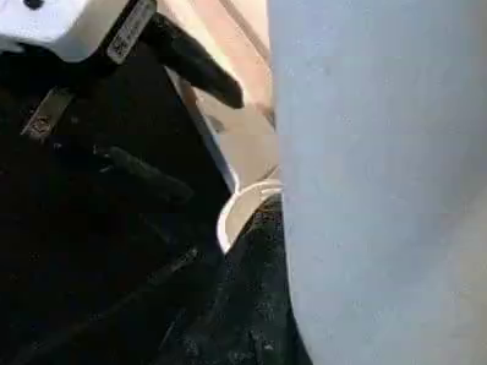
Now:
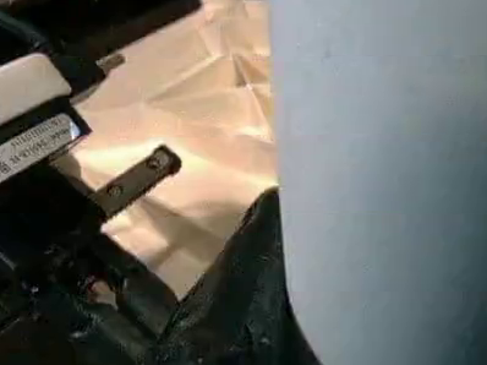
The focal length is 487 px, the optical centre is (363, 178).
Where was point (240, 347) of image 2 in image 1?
on the gripper
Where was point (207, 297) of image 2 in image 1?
on the gripper
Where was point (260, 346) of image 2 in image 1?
on the gripper
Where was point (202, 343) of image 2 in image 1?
on the gripper
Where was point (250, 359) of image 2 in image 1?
on the gripper
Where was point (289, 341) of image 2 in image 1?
on the gripper
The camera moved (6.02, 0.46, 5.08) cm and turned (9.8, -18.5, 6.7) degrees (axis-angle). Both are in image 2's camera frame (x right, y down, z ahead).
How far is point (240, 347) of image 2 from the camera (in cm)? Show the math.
Match in image 1: it moves with the camera, so can't triangulate
Estimated depth: about 6.3 cm
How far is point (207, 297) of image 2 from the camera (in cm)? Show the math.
Match in image 1: it moves with the camera, so can't triangulate
Estimated depth: about 6.9 cm
